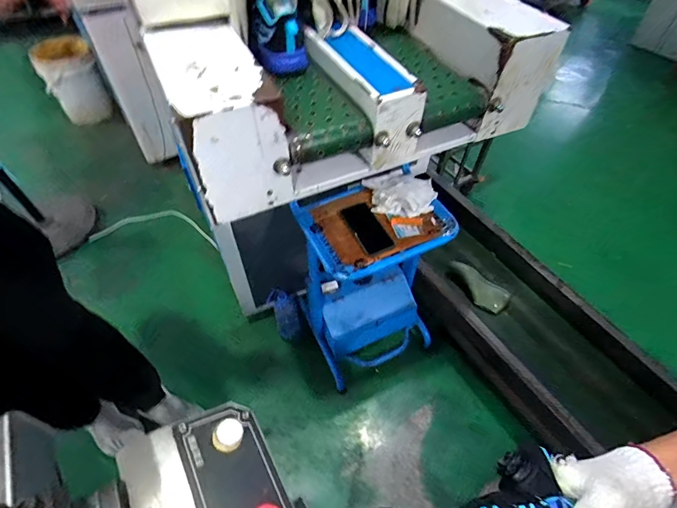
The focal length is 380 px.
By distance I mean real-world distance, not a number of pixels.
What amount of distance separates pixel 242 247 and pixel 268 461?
80.0 cm

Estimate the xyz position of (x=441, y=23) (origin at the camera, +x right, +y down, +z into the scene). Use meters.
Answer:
(0.222, -0.500, 0.829)

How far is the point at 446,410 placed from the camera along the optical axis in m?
1.287

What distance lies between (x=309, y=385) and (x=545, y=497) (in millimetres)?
1033

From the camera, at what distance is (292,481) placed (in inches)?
44.69

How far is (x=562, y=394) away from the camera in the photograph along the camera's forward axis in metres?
1.098

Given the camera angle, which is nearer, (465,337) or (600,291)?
(465,337)

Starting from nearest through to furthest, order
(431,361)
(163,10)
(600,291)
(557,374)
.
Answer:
(163,10) < (557,374) < (431,361) < (600,291)

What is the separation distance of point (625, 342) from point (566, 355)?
18.8 centimetres

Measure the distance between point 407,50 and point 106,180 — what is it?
1819 mm

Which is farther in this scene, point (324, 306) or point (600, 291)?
point (600, 291)

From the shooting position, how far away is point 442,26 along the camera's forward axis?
835mm

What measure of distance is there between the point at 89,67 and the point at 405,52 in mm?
2063

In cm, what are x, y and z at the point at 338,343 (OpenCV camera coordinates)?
(0.1, 29.6, 127.1)

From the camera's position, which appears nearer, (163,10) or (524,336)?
(163,10)

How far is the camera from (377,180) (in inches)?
39.82

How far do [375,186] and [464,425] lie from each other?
84.2 cm

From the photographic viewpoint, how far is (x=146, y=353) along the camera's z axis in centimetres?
123.4

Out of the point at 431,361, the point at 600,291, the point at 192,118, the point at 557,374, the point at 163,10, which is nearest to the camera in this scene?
the point at 192,118

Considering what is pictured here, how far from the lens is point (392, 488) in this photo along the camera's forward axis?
1.149 meters

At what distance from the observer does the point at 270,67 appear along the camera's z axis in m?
0.765

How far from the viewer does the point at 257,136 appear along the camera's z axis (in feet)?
1.884

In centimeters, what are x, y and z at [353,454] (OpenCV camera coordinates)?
(4.6, 62.2, 118.6)
